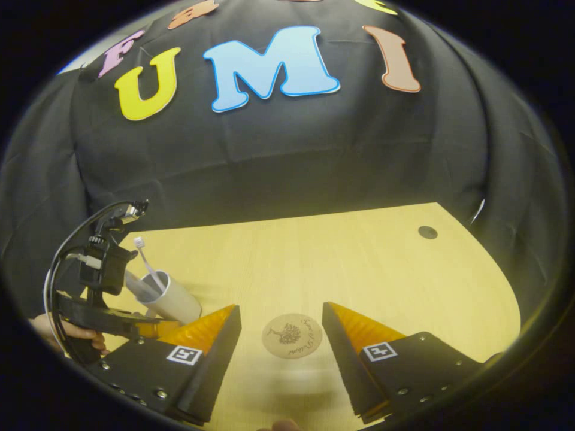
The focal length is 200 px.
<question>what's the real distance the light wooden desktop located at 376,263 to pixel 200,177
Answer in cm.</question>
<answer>Somewhere around 56.8 centimetres.</answer>
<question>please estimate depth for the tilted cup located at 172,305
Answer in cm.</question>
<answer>It's 22.6 centimetres away.</answer>
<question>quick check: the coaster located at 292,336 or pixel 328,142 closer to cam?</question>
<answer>the coaster located at 292,336</answer>
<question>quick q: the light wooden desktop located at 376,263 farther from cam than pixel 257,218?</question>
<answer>no</answer>
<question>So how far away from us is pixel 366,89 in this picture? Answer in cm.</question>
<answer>Its depth is about 36.8 centimetres.</answer>
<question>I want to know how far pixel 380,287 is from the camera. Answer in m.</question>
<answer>Roughly 0.303 metres from the viewpoint.</answer>
